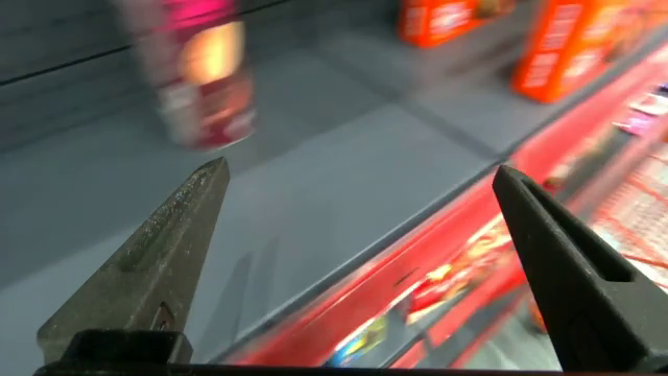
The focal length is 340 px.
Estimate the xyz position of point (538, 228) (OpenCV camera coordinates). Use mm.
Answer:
(59, 10, 98)

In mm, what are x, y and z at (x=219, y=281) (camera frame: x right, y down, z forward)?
(-72, 56, 213)

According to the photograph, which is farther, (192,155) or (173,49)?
(192,155)

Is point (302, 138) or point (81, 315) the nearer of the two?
point (81, 315)

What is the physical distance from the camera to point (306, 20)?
42.5 cm

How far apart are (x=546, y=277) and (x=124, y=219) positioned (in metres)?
0.26

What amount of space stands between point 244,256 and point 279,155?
0.10 meters

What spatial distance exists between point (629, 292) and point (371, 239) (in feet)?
0.53

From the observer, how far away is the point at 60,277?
0.708 ft

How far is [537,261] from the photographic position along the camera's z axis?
0.10 m

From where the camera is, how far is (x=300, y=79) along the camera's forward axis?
371 millimetres

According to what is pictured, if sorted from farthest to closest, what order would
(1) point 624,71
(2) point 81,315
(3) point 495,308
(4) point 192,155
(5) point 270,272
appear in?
(3) point 495,308 → (1) point 624,71 → (4) point 192,155 → (5) point 270,272 → (2) point 81,315

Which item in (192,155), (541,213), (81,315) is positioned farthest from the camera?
(192,155)

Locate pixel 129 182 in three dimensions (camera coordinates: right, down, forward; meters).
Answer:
(-0.163, -0.008, 0.271)

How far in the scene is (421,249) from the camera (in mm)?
246

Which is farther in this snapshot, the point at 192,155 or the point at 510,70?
the point at 510,70

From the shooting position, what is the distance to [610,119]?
371mm

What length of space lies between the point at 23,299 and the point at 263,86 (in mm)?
265

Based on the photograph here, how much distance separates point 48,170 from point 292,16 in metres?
0.30

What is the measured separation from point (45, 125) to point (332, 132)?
0.27m

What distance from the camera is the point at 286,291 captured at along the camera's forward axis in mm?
208

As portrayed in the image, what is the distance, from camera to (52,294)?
209 millimetres

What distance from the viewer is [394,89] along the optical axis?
0.35 meters
